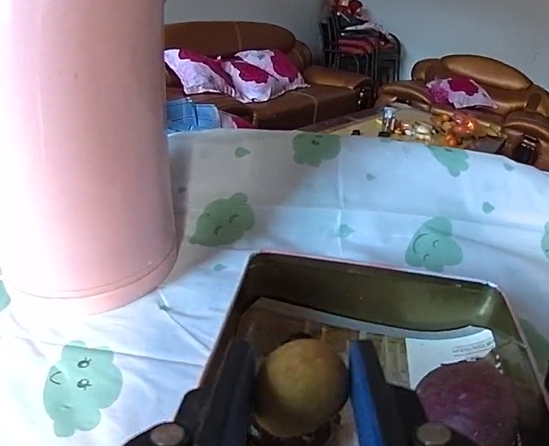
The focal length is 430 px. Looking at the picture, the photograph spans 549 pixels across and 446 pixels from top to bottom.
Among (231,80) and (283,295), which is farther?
(231,80)

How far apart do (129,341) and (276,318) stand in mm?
87

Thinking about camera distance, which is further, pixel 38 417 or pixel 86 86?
pixel 86 86

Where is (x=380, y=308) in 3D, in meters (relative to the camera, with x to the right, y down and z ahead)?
(0.063, 0.051, 0.248)

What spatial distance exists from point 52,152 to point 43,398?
0.424ft

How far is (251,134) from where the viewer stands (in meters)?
0.40

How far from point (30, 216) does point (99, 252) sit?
1.89 inches

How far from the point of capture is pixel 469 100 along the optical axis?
3064 mm

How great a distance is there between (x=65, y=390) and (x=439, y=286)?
0.21 meters

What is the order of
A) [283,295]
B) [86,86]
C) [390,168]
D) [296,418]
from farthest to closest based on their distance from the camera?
[390,168] > [283,295] > [86,86] > [296,418]

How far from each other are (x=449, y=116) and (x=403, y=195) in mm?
1932

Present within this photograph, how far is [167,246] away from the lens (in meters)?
0.29

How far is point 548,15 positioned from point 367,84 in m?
1.98

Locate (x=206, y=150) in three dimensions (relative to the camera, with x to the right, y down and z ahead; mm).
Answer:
(-62, -66, 383)

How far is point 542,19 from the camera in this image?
316.4cm

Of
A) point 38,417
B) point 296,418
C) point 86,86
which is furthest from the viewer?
point 86,86

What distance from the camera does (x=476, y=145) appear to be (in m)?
1.94

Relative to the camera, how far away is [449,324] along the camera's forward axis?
0.24 m

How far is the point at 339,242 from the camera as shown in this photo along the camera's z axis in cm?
34.6

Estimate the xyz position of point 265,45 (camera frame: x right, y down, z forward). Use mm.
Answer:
(-83, -1395, 3182)

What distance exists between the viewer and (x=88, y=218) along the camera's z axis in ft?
0.76

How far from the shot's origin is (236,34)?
296.0cm
